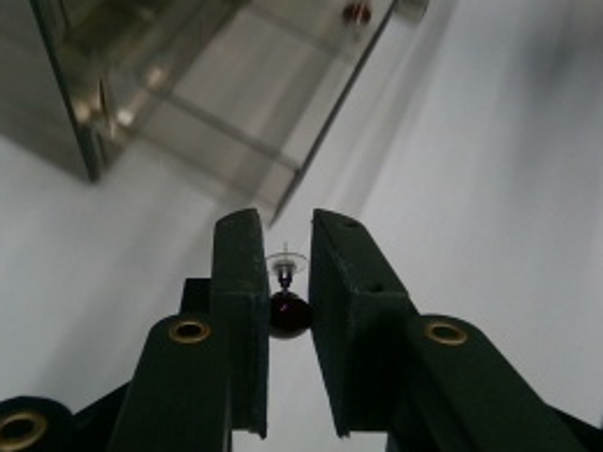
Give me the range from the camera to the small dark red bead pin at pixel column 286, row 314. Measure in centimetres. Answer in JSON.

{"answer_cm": 9.1}

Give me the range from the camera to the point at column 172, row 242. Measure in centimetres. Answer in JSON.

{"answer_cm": 18.5}

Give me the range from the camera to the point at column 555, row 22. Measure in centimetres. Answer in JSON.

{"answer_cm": 28.1}

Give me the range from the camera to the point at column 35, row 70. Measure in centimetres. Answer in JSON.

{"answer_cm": 13.3}

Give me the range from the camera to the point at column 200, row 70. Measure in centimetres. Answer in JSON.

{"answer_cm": 22.0}

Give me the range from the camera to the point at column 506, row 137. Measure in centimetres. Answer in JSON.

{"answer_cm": 24.1}

